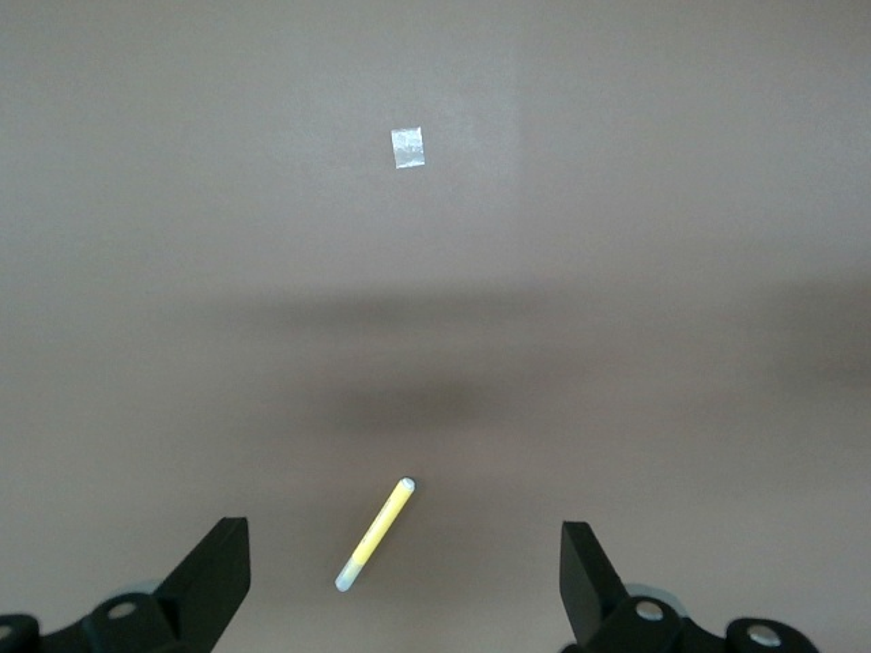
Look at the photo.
**Question:** Side offset from my fingertips to the small white scrap at (406, 139)? Answer in cm. Answer in a sentence.
**Answer:** It's 1.7 centimetres to the left.

**Question:** How far to go forward till I'm level with the small white scrap at (406, 139)? Answer in cm. Tell me briefly.
**Answer:** Around 27.8 centimetres forward.

**Question:** To get my fingers lined up with the yellow pen, which way and how far do I move sideways? Answer in cm. Tell me briefly.
**Answer:** For the yellow pen: 2.9 centimetres to the left.

